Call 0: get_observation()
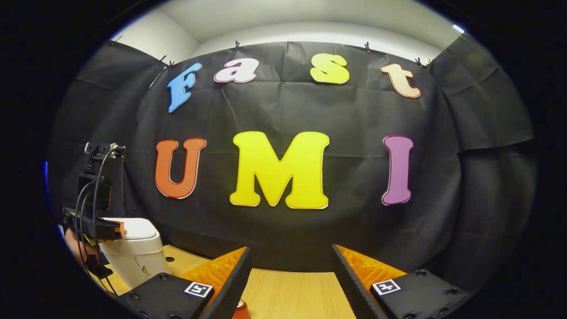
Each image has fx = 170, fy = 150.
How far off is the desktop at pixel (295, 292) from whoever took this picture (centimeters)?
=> about 39.4 cm
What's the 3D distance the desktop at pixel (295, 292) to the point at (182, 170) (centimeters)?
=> about 70.8 cm
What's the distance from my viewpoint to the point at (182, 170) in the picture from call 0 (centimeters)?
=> about 60.9 cm
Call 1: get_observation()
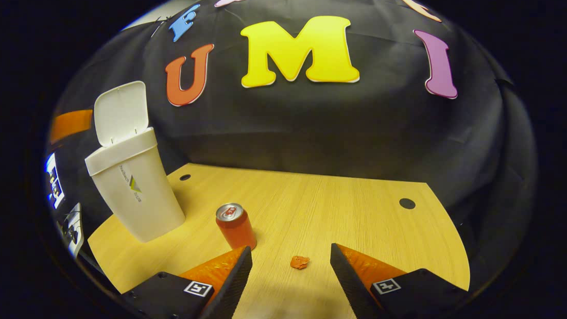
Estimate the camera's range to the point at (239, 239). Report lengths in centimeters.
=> about 25.7 cm
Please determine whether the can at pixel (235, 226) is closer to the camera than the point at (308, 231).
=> yes
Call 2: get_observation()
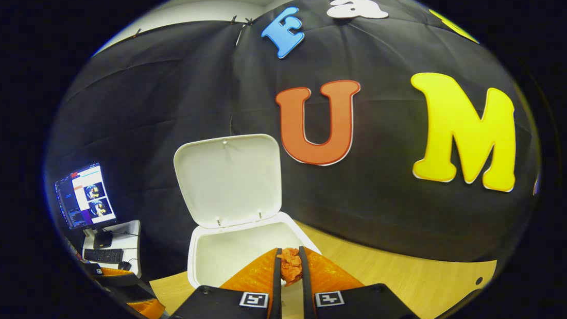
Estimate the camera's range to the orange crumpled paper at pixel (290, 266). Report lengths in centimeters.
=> about 9.6 cm
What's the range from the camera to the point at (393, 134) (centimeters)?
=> about 33.5 cm
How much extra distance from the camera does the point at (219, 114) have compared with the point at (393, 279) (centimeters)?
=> about 41.7 cm
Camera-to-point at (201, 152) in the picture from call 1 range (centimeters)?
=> about 67.7 cm
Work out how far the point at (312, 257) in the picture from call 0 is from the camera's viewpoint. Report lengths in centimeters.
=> about 52.7 cm
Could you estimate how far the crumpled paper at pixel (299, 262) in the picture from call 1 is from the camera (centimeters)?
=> about 23.5 cm
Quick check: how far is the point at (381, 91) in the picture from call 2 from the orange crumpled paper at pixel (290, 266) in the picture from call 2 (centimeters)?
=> about 44.5 cm
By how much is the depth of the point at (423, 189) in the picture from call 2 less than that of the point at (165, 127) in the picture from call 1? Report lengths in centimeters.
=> 31.0 cm
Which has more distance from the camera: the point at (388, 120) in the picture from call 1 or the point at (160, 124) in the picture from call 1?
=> the point at (160, 124) in the picture from call 1
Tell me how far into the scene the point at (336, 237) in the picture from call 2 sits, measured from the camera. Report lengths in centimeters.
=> about 55.6 cm
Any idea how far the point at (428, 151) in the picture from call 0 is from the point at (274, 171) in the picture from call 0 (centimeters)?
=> about 67.9 cm
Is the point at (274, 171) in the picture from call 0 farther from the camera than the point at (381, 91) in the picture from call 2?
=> yes
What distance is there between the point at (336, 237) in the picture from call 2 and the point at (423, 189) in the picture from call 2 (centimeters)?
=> about 40.1 cm
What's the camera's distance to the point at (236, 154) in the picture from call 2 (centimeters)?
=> about 28.1 cm
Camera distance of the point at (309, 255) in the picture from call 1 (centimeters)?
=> about 26.8 cm
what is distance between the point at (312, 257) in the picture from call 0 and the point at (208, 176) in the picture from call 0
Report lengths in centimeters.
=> about 54.8 cm
